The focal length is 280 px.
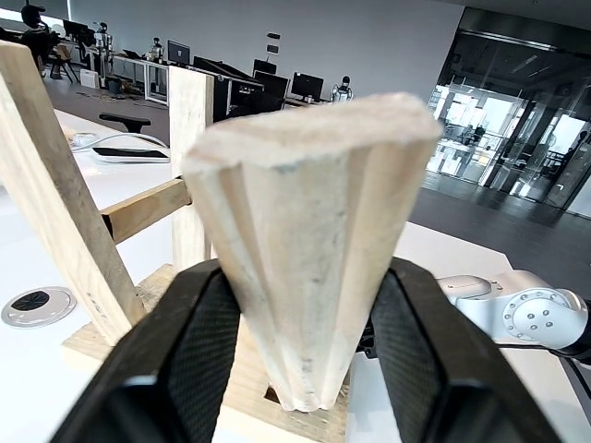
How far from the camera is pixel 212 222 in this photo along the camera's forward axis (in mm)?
63

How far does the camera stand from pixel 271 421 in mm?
207

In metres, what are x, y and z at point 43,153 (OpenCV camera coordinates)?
(-0.115, -0.039, 0.124)

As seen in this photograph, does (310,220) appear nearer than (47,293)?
Yes

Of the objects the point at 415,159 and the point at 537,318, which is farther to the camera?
the point at 537,318

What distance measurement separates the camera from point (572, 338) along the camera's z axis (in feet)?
0.783

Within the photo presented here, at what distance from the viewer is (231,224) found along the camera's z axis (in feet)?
0.203

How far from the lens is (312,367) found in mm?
103

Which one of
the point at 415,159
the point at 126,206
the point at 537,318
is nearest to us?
the point at 415,159

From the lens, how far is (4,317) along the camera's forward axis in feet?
0.846

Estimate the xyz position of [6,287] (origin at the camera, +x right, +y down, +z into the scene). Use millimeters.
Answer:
(-312, 48, 291)

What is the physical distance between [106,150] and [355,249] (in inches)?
31.90

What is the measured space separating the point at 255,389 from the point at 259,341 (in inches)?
6.05

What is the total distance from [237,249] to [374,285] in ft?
0.124

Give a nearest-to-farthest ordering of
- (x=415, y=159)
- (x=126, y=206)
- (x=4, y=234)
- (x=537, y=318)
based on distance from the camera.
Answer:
(x=415, y=159), (x=126, y=206), (x=537, y=318), (x=4, y=234)

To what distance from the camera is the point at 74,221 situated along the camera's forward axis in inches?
5.58

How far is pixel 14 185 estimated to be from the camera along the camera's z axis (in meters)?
0.135

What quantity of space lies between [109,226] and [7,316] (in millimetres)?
188

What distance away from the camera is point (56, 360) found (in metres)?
0.237

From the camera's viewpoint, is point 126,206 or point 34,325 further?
point 34,325

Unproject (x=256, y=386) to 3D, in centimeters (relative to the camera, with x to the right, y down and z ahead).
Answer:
(-3.7, 11.8, 22.9)
